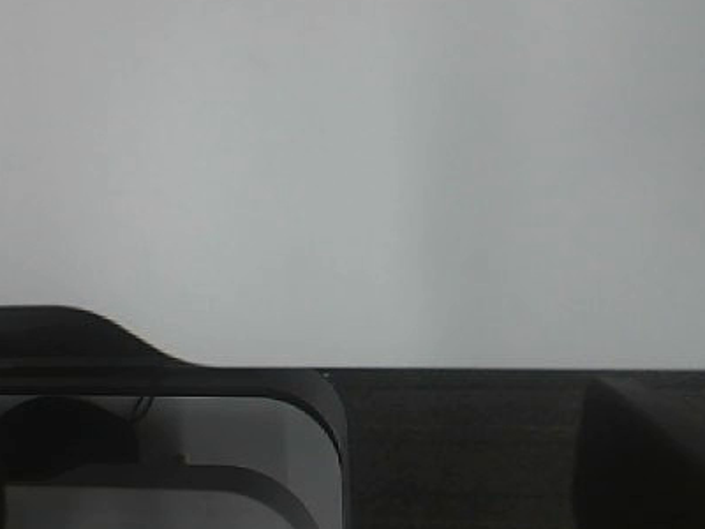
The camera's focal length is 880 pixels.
The distance between the lens and the surface at (147,136) is 30.6 cm.
The distance between the lens and the surface at (681,14) is 29.4 cm.
The distance between the lens and the surface at (346,295) is 31.2 cm.
The distance between the lens and the surface at (698,2) is 29.3 cm.
The distance between the lens and the surface at (99,157) is 30.8 cm.
The distance between the lens and the surface at (228,327) is 31.5 cm.
distance from the surface at (681,14) to the surface at (228,327) is roughly 18.3 cm
Relative to the camera, the surface at (615,157) sits at a depth of 30.1 cm.
